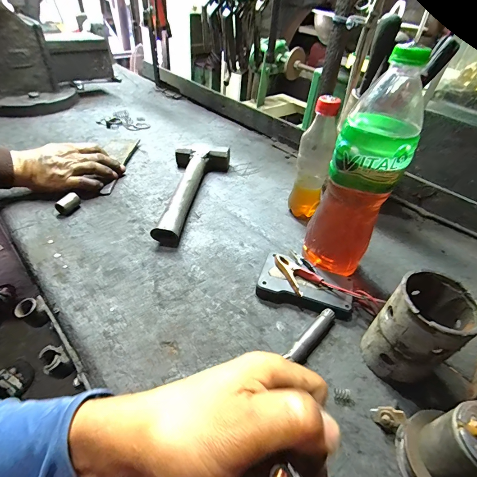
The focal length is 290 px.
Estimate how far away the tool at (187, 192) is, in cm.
52.0
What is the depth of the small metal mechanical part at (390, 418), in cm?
27.0
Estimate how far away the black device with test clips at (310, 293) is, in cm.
37.8
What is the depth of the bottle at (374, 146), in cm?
35.2
